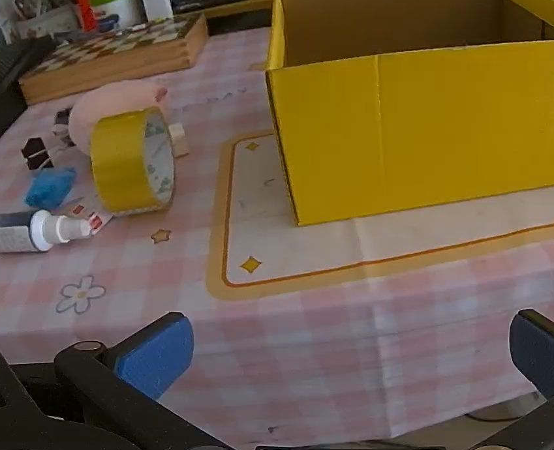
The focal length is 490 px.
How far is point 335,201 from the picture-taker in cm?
33.3

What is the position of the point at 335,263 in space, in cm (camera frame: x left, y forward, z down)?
(-3.7, 31.2, 2.5)

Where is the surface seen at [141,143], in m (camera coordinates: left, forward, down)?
(0.098, 0.339, -0.057)

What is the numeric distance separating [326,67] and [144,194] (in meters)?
0.166

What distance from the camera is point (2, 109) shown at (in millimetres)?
643

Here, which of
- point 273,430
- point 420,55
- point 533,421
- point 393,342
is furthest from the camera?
point 273,430

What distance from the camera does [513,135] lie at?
11.65 inches

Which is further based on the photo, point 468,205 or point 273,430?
point 273,430

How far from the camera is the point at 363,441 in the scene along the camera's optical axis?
39.2 centimetres

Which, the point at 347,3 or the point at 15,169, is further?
the point at 15,169

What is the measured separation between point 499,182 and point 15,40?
102.3cm

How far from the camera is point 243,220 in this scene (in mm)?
365

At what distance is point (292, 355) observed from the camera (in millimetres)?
310

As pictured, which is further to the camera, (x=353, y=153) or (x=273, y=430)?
(x=273, y=430)

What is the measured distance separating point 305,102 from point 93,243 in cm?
21.0

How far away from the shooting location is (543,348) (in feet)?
0.345

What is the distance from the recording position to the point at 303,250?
327 millimetres

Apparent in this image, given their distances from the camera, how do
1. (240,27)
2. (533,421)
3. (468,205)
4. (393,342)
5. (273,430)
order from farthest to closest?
1. (240,27)
2. (273,430)
3. (468,205)
4. (393,342)
5. (533,421)

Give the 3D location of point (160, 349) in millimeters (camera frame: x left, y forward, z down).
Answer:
(29, 112, 30)

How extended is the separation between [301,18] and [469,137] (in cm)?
23.6

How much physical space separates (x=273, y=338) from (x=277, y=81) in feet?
0.513

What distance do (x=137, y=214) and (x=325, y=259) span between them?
172mm

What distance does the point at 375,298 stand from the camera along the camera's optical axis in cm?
28.4
